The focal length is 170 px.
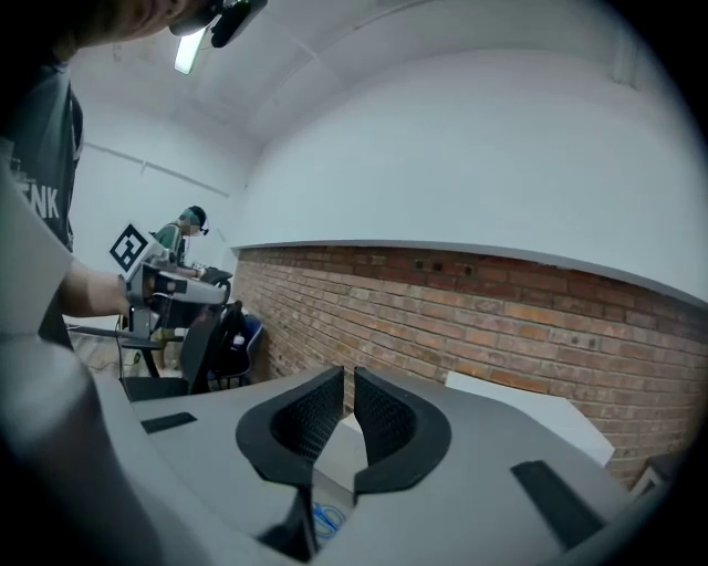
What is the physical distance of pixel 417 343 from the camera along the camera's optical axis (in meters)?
0.636

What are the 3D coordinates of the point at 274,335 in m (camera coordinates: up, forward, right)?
(-0.407, 1.219, -0.601)

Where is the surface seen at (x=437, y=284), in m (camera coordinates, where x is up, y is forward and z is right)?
(-0.004, 0.629, 0.343)

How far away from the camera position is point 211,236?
1.872 metres

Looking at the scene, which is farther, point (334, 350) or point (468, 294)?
point (334, 350)

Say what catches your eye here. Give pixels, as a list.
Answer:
- scissors (323, 521)

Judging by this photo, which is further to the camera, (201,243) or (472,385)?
(201,243)

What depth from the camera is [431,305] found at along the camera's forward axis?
2.067 feet

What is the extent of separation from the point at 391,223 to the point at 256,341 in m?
1.204

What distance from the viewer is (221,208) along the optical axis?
1.914 m

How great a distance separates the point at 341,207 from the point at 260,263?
1.177m

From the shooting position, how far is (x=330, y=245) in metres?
1.011

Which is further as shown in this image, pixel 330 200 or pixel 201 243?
pixel 201 243

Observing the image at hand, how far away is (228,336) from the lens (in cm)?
100.0

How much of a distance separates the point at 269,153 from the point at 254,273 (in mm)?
1704

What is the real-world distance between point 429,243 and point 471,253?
0.620ft

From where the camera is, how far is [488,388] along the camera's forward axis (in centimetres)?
38.4

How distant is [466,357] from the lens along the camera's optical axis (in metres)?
0.521
